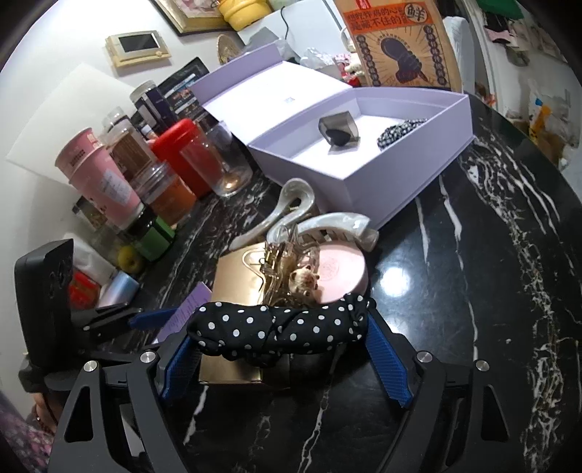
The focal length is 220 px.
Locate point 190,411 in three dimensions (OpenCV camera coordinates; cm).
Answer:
(-7.8, 13.3, 13.5)

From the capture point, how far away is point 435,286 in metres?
0.120

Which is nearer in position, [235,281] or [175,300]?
[235,281]

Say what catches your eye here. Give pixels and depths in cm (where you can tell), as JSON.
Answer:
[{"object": "black polka-dot hair tie", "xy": [280, 328]}, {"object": "open lilac box", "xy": [367, 146], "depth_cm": 26.0}, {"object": "pink compact", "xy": [338, 273], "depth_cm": 13.8}, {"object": "gold box", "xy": [236, 277], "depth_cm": 15.2}]

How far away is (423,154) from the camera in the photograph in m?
0.154

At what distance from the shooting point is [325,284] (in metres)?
0.137

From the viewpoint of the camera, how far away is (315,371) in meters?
0.124

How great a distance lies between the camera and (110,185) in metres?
0.251

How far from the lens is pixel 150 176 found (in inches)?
12.32

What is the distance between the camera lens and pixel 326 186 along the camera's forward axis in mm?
163

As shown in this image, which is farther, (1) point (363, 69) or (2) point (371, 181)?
(1) point (363, 69)

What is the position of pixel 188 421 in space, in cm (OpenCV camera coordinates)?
(-7.9, 14.0, 12.8)

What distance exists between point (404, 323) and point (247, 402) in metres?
0.115

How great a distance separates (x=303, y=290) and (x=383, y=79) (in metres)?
0.359

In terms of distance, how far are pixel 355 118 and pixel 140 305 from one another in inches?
18.63

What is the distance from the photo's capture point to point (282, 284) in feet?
0.424

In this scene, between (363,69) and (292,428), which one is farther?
(363,69)

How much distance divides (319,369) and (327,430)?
0.040 meters
